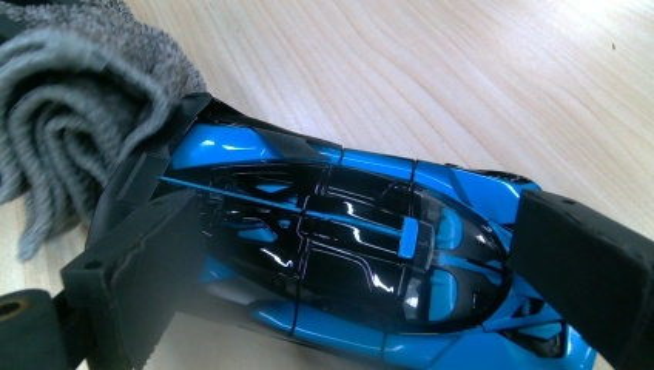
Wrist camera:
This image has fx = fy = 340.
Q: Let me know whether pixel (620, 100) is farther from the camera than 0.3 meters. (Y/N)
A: N
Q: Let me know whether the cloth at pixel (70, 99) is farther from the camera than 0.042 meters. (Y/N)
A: Y
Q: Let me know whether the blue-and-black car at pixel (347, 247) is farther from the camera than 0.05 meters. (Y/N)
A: Y
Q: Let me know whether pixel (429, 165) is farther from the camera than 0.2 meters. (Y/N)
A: N
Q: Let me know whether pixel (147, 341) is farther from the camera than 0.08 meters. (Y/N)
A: N
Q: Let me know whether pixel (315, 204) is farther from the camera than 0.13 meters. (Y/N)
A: N
